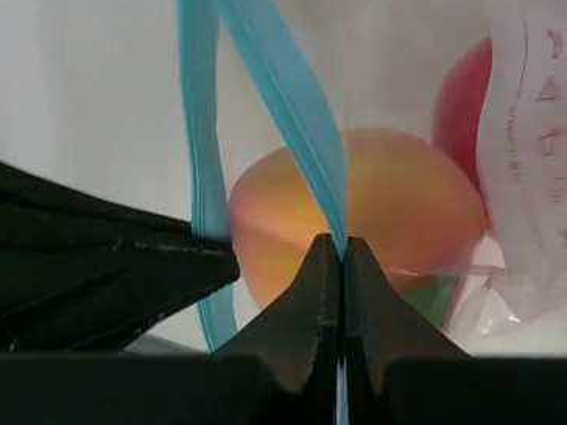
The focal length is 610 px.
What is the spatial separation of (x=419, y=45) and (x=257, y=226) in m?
0.129

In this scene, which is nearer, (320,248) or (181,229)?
(320,248)

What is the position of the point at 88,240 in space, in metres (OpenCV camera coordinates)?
(-0.052, 0.007, 0.171)

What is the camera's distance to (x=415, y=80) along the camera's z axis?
0.269 meters

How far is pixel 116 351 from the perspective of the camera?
19.6cm

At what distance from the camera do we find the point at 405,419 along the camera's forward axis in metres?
0.033

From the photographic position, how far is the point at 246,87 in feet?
1.071

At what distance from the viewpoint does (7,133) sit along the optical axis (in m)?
0.473

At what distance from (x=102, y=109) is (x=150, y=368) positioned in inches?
15.33

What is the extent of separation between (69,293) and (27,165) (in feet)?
1.054

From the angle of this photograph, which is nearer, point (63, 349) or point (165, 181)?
point (63, 349)

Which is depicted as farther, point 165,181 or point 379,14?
point 165,181

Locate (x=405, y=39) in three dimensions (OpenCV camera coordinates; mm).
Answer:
(55, -78, 266)

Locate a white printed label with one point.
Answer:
(542,134)

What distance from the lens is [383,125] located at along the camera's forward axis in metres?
0.284

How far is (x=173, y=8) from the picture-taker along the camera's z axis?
1.125 feet

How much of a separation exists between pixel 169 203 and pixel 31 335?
21.2 centimetres

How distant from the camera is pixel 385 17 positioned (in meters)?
0.270
